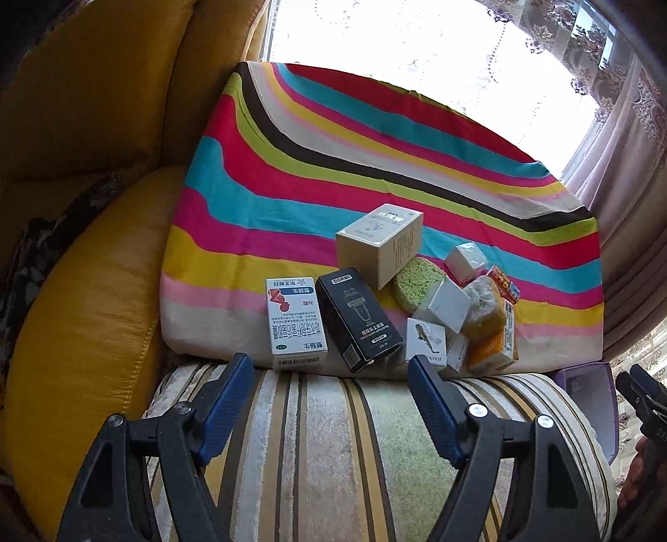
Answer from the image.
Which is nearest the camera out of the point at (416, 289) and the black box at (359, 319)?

the black box at (359, 319)

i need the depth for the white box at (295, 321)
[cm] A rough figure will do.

19 cm

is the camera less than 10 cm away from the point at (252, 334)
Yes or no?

no

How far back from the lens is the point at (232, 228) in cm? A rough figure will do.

27 cm

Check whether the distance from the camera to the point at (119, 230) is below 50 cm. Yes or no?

yes

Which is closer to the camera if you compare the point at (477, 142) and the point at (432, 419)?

the point at (432, 419)

